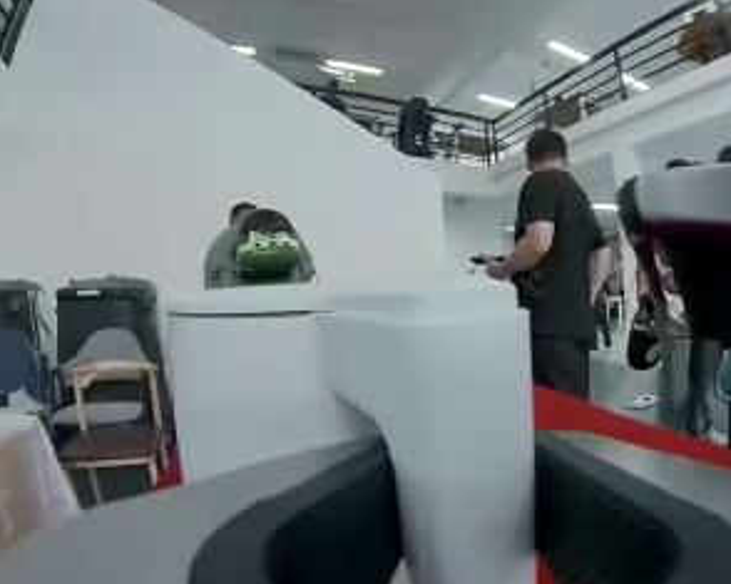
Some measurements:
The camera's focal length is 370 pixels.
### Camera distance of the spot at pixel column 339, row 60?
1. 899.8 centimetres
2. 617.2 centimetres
2. 617.2 centimetres

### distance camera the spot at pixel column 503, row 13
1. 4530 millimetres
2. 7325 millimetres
1. 4530 millimetres

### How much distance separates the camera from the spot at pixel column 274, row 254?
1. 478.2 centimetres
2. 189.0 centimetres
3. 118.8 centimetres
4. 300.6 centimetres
2. 189.0 centimetres

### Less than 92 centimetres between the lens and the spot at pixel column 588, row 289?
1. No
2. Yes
1. No

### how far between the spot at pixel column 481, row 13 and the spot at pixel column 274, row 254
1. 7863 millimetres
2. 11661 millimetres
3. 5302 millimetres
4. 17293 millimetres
3. 5302 millimetres

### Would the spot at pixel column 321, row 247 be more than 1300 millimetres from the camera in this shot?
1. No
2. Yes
2. Yes

